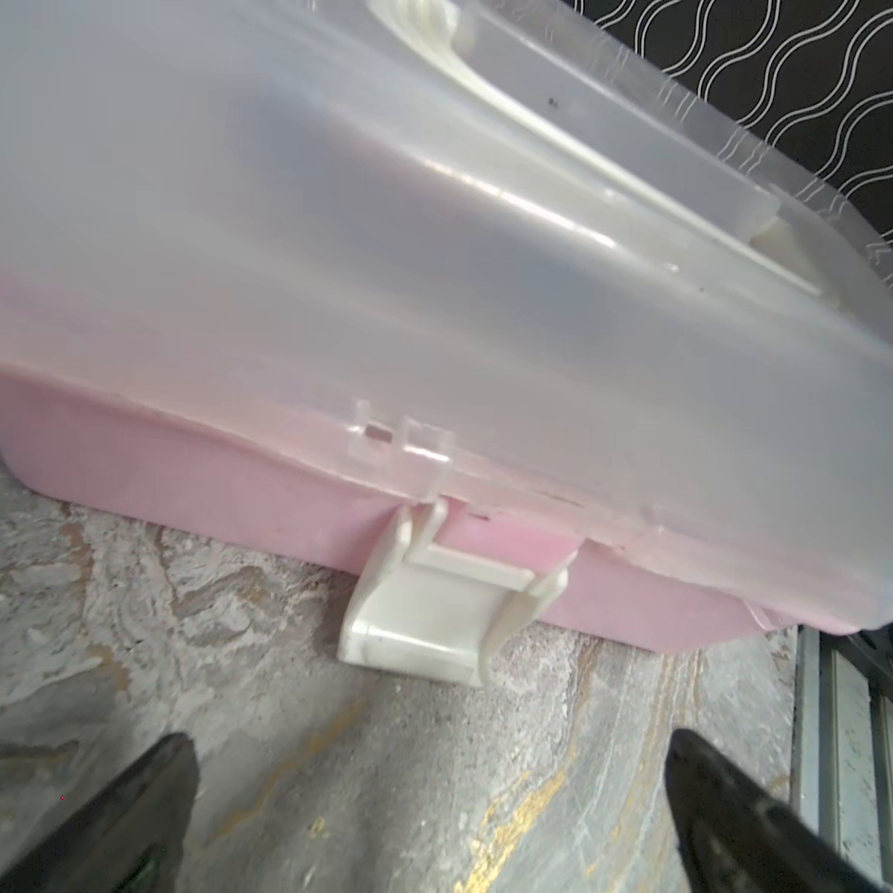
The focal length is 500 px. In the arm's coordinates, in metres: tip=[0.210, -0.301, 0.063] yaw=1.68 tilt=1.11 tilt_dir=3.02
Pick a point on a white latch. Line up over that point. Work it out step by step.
White latch: pixel (438, 606)
Where the gripper would land: (351, 729)
Error right in the image ~ 0.014 m
Error up in the image ~ 0.026 m
Image right, in the arm's axes = (cos(yaw), sin(yaw)) = (cos(1.68), sin(1.68)) = (-0.109, 0.994)
Image up, in the arm's axes = (-sin(yaw), cos(yaw)) = (-0.994, -0.109)
Move = error right * image right + error up * image up = 0.014 * (-0.109, 0.994) + 0.026 * (-0.994, -0.109) = (-0.027, 0.011) m
New position = tip + move = (0.210, -0.301) + (-0.027, 0.011) = (0.183, -0.290) m
Length of the move = sqrt((-0.027)**2 + 0.011**2) = 0.029 m
Lined up before the move (within 0.02 m)? 0.029 >= 0.02, so no
